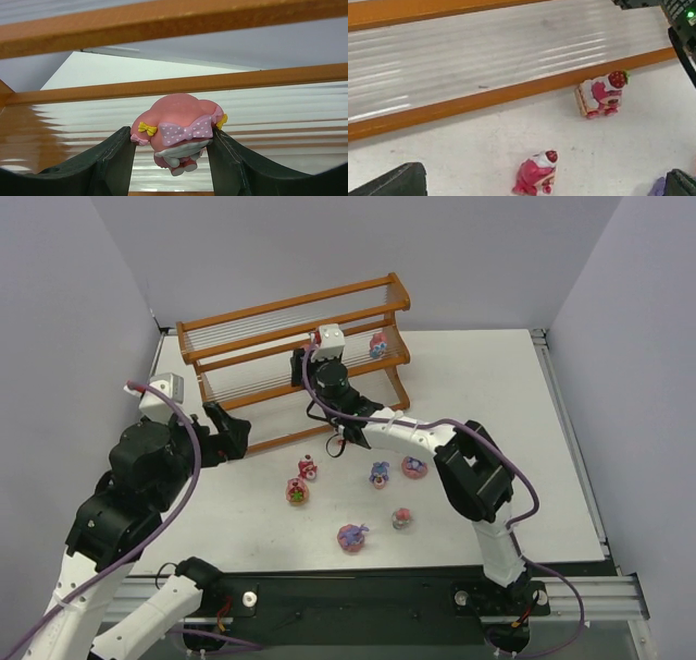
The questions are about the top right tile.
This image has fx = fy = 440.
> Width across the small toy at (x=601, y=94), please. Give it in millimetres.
Just about 56 millimetres.
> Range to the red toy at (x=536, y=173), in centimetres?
I'd say 44.4 centimetres.
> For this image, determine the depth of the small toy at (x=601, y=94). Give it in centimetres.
Its depth is about 51.4 centimetres.
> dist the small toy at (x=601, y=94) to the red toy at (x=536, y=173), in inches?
About 5.2 inches.
